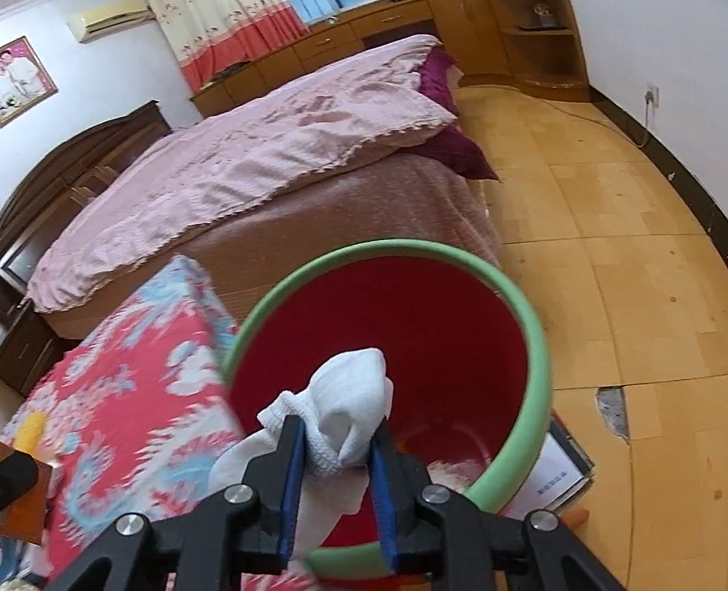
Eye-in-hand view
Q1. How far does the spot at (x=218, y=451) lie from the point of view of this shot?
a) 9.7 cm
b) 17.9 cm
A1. b)

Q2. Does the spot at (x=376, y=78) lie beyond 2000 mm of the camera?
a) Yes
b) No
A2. b)

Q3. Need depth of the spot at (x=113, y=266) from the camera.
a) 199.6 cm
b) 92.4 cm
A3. b)

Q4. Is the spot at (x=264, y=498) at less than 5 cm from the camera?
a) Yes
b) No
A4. b)

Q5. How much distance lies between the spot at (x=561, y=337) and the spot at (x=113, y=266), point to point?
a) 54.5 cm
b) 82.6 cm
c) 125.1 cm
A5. c)

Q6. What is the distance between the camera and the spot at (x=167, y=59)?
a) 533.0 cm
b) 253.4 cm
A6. b)

